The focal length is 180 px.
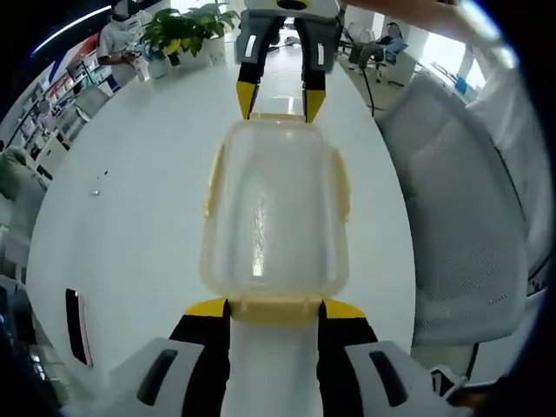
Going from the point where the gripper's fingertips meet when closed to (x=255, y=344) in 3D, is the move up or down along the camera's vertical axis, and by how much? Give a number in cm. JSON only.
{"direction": "down", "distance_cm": 8.9}

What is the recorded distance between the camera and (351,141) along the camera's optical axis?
29.0 cm

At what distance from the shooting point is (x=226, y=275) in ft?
0.552

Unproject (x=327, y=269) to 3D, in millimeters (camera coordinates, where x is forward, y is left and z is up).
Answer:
(176, -52, -55)

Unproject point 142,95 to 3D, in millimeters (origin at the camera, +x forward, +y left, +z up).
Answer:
(449, 515, 459)

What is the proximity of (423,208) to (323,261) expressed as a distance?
204 millimetres

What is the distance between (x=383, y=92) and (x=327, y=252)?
3132 mm

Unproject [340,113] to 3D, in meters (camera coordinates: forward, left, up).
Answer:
(0.329, -0.135, 0.215)

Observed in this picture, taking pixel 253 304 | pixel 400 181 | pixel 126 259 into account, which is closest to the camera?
pixel 253 304

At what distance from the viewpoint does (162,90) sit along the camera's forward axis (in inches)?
17.14

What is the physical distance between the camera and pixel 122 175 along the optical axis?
27.0cm

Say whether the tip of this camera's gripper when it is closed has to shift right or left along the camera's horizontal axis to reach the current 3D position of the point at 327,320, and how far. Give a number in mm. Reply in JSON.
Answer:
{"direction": "right", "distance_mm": 29}

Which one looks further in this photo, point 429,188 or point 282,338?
point 429,188

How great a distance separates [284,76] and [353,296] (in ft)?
1.807

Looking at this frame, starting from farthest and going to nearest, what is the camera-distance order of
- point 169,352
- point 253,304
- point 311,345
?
point 311,345 > point 253,304 > point 169,352

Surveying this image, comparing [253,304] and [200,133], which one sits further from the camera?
[200,133]

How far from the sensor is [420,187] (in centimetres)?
23.7

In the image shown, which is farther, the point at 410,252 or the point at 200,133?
the point at 200,133

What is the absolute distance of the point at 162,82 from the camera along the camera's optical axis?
18.99 inches

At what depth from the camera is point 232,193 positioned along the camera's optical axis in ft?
0.638

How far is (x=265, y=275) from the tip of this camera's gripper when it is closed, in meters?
0.044

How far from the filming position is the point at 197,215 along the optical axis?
229 millimetres

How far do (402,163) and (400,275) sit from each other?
21.1cm

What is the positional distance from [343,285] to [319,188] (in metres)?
0.113

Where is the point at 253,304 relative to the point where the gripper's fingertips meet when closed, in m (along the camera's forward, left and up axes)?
(-0.022, 0.011, -0.003)

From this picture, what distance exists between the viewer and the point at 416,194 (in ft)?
0.800

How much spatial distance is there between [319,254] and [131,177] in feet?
1.137
